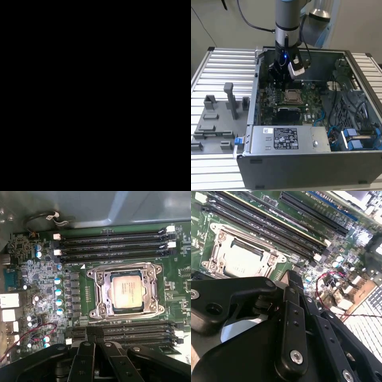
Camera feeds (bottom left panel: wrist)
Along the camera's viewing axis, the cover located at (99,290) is 22.4cm out.
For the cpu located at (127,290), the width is 4.7cm.
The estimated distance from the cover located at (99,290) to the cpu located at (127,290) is 3.7cm.
